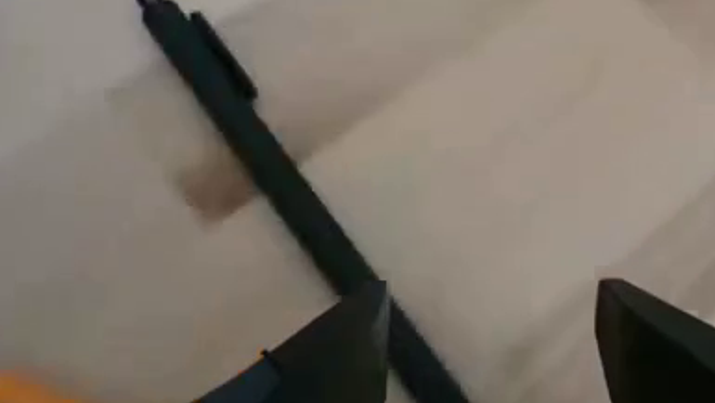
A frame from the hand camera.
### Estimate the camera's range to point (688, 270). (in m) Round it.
~0.14 metres

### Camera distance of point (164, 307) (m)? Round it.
~0.14 metres

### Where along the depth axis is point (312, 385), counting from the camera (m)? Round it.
~0.07 metres

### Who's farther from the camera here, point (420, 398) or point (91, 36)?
point (91, 36)

